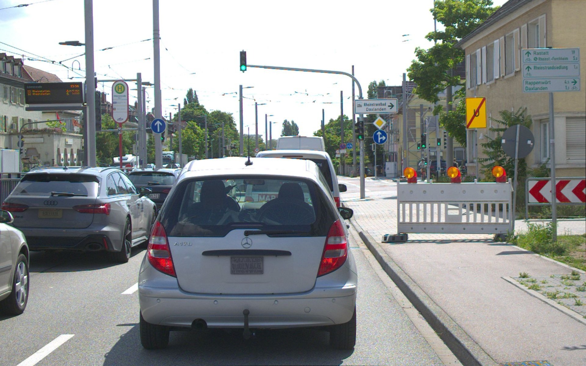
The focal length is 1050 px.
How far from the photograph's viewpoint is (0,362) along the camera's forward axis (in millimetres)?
7999

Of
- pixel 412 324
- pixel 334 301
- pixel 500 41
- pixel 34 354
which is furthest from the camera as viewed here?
pixel 500 41

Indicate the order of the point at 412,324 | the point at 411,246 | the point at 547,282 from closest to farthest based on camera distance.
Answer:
the point at 412,324
the point at 547,282
the point at 411,246

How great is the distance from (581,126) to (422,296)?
1910cm

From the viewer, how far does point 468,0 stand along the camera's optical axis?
46.6 m

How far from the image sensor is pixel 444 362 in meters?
8.17

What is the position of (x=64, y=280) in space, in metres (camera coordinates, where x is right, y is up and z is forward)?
(-3.00, -1.33, 13.81)

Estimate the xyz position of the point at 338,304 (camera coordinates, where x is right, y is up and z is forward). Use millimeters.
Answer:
(354, -934, 7830)

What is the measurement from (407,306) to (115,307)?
10.4 ft

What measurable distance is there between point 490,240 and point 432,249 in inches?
75.4

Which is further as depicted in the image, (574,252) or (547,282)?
(574,252)

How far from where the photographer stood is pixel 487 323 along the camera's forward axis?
9354mm

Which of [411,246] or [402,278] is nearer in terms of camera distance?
[402,278]

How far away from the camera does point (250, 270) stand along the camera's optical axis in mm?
7978

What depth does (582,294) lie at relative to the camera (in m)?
11.0

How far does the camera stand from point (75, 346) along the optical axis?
8.79 m

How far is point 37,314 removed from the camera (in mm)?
10527

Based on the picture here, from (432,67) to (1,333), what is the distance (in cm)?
3721

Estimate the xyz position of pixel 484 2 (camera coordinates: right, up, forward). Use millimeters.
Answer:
(8601, 7786, 46422)

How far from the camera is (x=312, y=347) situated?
27.7 ft

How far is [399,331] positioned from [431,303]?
4.51 feet

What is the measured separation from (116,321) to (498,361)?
4.07m

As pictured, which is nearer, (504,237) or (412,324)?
(412,324)
